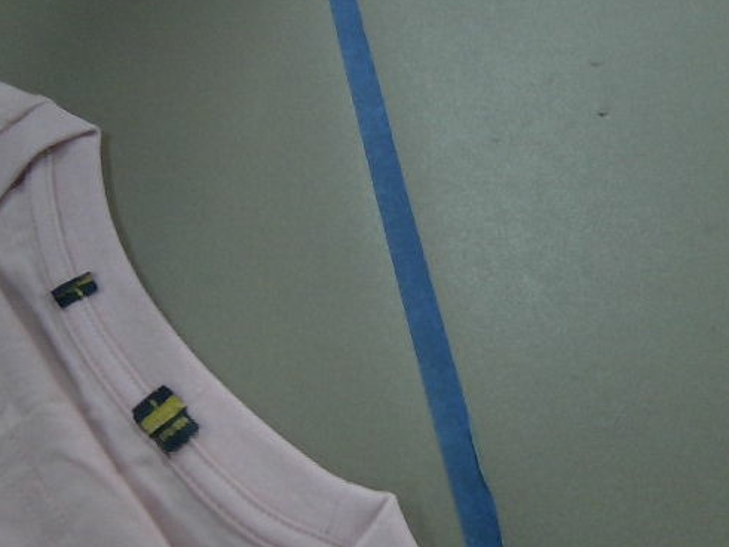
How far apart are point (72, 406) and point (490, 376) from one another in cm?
11.7

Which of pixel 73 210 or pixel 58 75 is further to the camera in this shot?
pixel 58 75

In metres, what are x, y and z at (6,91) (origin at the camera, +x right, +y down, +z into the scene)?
(-0.126, -0.064, 0.241)

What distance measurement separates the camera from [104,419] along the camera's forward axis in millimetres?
188

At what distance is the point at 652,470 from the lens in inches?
6.99

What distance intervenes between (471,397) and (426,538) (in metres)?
0.04

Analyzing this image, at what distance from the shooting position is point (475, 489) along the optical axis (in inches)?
6.96

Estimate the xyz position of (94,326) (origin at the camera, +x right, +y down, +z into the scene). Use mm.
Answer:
(-80, 16, 201)

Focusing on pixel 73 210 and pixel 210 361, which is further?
pixel 73 210

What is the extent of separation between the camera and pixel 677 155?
0.22 m

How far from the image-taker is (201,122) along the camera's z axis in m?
0.23

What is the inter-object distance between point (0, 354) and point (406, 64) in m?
0.16

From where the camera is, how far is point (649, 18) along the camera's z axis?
0.805 ft

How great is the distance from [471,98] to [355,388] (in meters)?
0.11

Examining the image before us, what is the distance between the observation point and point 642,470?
178mm

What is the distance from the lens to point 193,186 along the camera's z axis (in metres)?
0.22

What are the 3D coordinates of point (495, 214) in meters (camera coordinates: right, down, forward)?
(0.040, -0.018, 0.213)

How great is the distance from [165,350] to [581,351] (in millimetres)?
118

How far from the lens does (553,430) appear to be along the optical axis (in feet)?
0.60

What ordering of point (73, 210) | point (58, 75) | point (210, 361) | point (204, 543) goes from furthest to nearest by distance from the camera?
point (58, 75)
point (73, 210)
point (210, 361)
point (204, 543)

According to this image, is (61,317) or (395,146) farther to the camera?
(395,146)

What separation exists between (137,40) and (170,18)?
1.5cm

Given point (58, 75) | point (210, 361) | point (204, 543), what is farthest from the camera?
point (58, 75)
